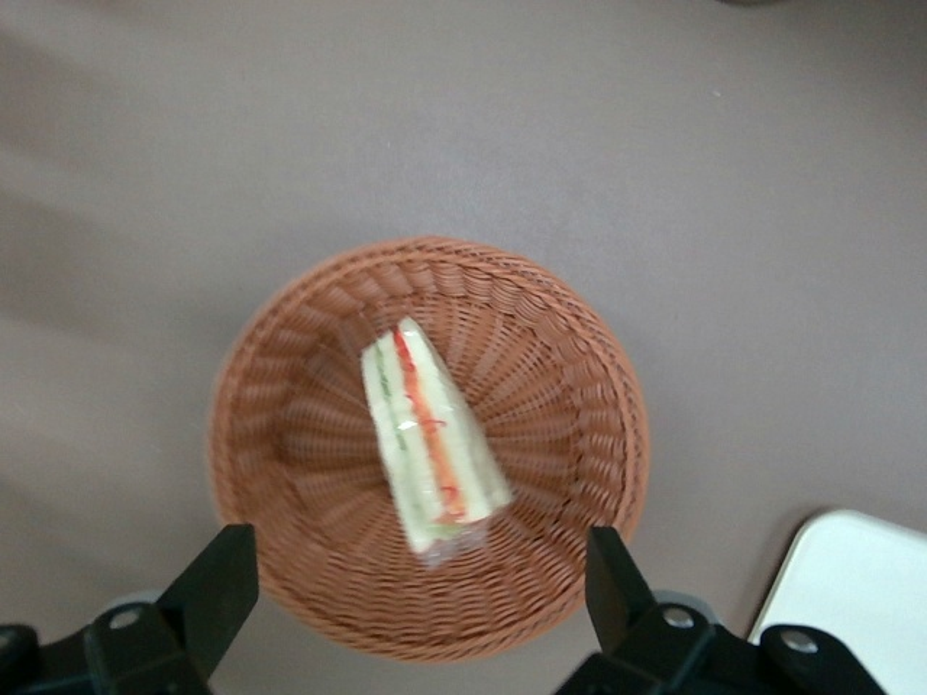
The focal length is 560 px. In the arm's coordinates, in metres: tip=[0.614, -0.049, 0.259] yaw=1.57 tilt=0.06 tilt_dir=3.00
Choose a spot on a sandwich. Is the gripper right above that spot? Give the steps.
Sandwich: at (428, 435)
Going straight down, the gripper lands at: (442, 414)
Gap right in the image ≈ -0.008 m
Gap up in the image ≈ -0.011 m
Image right, in the arm's axes = (cos(yaw), sin(yaw)) = (cos(1.57), sin(1.57)) = (0.001, 1.000)
Image up, in the arm's axes = (-sin(yaw), cos(yaw)) = (-1.000, 0.001)
Move = gap right × image right + gap up × image up = -0.008 × (0.001, 1.000) + (-0.011) × (-1.000, 0.001) = (0.011, -0.008) m
Target = tip + move = (0.614, -0.049) + (0.011, -0.008) = (0.625, -0.057) m
Distance to move = √(0.011² + (-0.008)²) = 0.014 m
Lined up (within 0.02 m)? 0.014 < 0.02, so yes
